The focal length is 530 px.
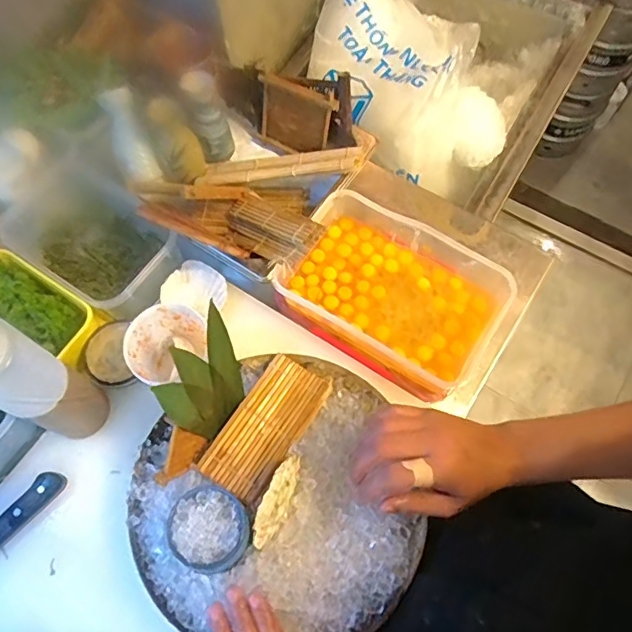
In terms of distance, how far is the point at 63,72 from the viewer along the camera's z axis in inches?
27.83

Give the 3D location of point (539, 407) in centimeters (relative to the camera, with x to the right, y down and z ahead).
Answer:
(58.4, 23.9, 138.2)

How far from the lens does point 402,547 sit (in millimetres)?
488

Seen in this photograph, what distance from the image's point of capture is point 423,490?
437 mm

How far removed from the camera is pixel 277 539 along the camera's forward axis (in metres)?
0.486

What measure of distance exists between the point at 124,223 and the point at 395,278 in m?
0.369

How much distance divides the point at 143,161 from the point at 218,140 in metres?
0.104

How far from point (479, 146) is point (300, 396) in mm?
527

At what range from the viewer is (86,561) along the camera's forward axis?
1.786ft

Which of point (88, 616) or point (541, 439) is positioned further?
point (88, 616)

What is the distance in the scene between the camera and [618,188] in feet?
5.316

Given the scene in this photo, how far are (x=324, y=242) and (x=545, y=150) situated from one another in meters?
1.225

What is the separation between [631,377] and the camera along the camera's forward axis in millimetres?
1376

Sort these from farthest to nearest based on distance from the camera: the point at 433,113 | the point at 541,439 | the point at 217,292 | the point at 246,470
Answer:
the point at 433,113 → the point at 217,292 → the point at 246,470 → the point at 541,439

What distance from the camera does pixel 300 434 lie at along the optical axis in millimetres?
527

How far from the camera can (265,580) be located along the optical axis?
0.473 meters

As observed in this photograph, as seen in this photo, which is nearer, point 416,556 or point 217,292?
point 416,556

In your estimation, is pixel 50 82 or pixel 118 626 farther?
pixel 50 82

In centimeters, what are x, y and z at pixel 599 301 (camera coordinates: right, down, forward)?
(77.4, -4.0, 144.7)

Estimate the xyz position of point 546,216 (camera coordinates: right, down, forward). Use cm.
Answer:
(70.7, -30.5, 162.3)

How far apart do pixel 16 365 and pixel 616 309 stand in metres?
1.450

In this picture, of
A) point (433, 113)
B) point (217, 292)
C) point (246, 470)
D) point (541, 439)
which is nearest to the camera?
point (541, 439)

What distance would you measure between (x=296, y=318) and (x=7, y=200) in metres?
0.419
